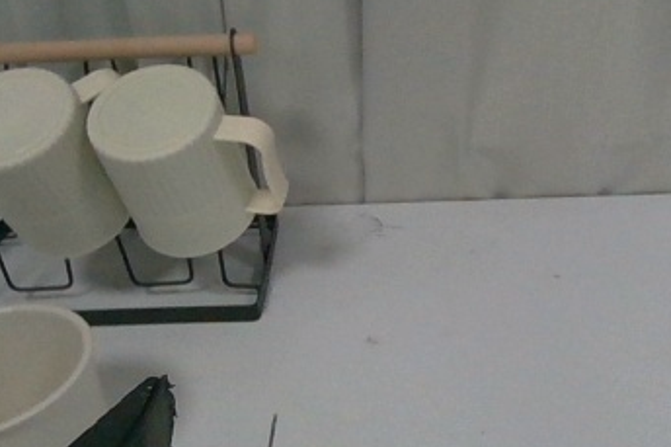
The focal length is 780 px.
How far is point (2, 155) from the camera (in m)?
0.42
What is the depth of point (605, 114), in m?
0.60
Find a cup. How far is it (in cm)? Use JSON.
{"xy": [166, 139], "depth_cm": 42.5}
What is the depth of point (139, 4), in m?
0.52
